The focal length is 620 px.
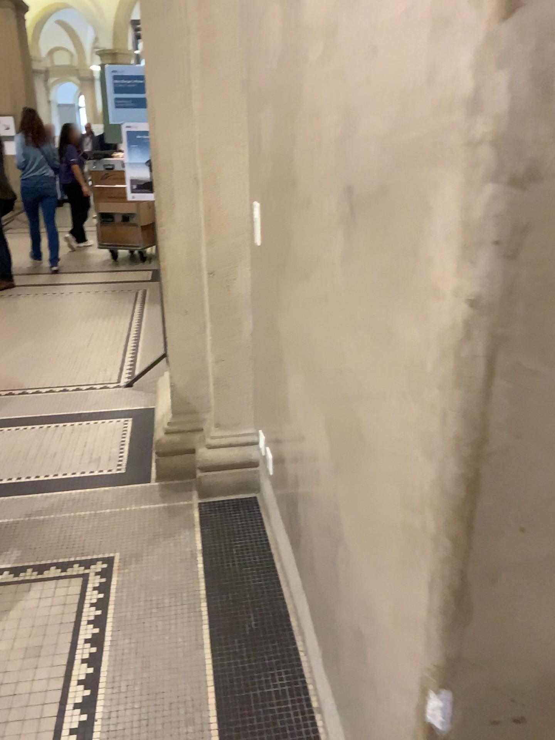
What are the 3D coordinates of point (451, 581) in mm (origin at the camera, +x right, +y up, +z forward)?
(212, -262, 759)

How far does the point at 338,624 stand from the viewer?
134 cm

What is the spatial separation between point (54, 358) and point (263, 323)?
263cm

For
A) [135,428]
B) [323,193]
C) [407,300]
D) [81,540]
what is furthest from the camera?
[135,428]

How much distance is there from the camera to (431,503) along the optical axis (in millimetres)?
760

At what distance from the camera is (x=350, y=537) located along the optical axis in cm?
120

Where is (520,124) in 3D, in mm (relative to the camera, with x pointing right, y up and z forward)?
(224, 225, 571)

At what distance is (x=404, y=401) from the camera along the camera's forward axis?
834mm

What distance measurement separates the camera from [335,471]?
50.8 inches

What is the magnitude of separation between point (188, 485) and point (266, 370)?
31.8 inches

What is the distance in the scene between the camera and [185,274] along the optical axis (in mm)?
2531

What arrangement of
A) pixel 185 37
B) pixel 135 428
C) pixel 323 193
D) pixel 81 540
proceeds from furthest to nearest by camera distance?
pixel 135 428 > pixel 81 540 > pixel 185 37 > pixel 323 193

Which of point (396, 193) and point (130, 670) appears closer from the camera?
point (396, 193)

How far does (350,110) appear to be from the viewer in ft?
3.32

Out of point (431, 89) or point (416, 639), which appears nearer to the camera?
point (431, 89)

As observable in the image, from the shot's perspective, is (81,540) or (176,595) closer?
(176,595)

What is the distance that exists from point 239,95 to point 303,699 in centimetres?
194

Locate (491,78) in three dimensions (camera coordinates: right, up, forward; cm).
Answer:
(20, 27, 58)

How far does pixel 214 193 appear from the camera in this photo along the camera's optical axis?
2.31 m

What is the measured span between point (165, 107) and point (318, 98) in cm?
132

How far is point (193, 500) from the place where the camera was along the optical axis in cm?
263

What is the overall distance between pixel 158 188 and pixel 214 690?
5.91ft

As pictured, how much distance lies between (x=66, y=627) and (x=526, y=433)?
69.1 inches
